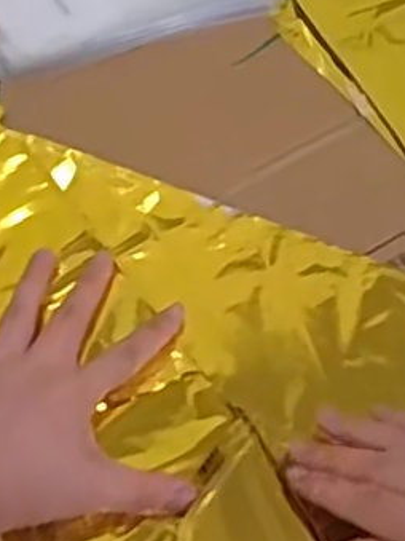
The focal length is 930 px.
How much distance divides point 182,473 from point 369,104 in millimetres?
257

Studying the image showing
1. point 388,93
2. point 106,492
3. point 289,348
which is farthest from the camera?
point 388,93

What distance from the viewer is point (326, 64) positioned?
593mm

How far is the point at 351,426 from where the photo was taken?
0.45m

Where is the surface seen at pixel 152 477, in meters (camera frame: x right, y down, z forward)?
(-0.023, 0.095, 0.446)

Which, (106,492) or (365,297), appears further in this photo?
(365,297)

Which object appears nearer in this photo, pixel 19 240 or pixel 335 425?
pixel 335 425

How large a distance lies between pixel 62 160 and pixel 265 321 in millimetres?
152

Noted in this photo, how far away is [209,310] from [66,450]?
106 millimetres

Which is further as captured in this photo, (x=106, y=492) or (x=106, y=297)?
(x=106, y=297)

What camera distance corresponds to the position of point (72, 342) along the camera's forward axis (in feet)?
1.60

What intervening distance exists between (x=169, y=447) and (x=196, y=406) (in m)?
0.03

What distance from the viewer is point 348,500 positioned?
417 mm

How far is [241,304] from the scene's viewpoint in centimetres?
50.3

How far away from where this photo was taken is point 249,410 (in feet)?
1.55

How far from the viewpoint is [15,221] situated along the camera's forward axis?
52.3 centimetres

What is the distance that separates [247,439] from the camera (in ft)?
1.53

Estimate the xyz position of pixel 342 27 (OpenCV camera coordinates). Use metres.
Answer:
(0.092, -0.160, 0.599)

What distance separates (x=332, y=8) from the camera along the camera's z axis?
60.8cm

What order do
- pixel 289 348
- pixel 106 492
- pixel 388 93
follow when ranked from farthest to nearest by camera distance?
pixel 388 93, pixel 289 348, pixel 106 492

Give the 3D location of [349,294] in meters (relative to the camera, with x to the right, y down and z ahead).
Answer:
(0.080, 0.013, 0.508)

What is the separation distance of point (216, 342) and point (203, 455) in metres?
0.06

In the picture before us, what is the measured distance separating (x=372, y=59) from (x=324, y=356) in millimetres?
208
